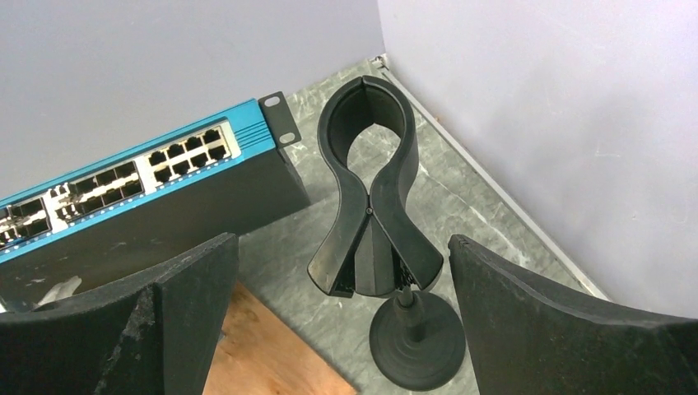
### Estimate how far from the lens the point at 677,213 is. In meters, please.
0.308 m from the camera.

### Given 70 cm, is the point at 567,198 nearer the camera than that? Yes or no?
Yes.

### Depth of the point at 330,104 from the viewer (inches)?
6.2 in or so.

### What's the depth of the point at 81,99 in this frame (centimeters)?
Roughly 54.4 cm.

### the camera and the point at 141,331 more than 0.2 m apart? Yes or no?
No.

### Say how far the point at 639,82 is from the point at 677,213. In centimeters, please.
They're about 12.1 cm apart.

